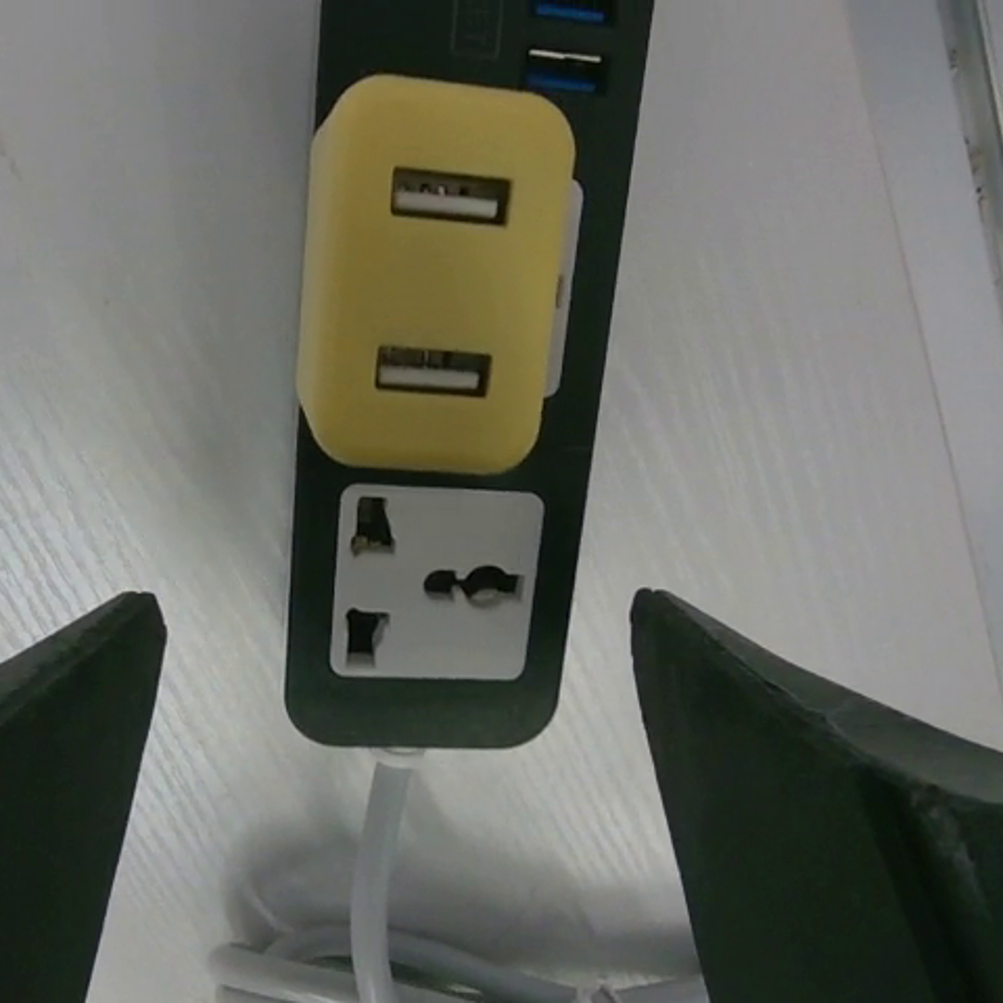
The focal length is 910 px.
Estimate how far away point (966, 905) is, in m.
0.061
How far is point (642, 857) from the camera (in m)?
0.221
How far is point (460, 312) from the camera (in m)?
0.097
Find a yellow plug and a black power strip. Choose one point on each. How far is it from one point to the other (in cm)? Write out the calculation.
Yellow plug: pixel (439, 187), depth ≈ 9.5 cm
Black power strip: pixel (556, 47), depth ≈ 13.0 cm
Offset across the image ≈ 3.8 cm
Depth offset = 13.0 - 9.5 = 3.5 cm
Straight-line distance = √(offset across the image² + depth offset²) = √(3.8² + 3.5²) = 5.2 cm
